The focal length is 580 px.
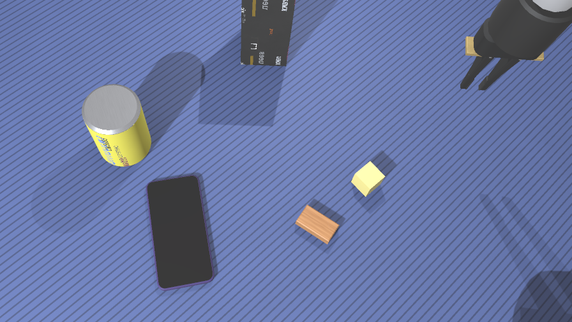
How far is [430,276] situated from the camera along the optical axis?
0.79 m

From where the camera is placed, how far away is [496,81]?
3.067ft

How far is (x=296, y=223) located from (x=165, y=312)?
0.21 metres

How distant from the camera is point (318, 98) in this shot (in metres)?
0.90

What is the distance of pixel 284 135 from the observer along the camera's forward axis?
86.4cm

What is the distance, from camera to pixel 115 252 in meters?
0.77

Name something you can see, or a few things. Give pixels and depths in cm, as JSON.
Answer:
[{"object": "can", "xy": [117, 124], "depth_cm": 72.8}, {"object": "phone", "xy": [179, 232], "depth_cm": 78.2}, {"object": "block", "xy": [316, 224], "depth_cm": 79.5}, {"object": "cube", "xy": [368, 179], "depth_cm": 81.2}]

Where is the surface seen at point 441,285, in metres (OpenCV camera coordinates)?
(0.213, 0.171, 0.790)

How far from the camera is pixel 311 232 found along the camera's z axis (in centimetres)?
79.6

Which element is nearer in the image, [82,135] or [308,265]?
[308,265]

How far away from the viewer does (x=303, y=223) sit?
794mm

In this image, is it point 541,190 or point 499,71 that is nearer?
point 499,71

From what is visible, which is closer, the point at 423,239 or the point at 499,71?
the point at 499,71

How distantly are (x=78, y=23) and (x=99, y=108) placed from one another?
25.3 cm

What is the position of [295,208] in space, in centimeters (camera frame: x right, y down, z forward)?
(1.3, 6.8, 81.9)

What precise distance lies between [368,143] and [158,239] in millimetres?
338

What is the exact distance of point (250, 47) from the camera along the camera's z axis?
0.87 metres

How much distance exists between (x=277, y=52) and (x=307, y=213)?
254 millimetres
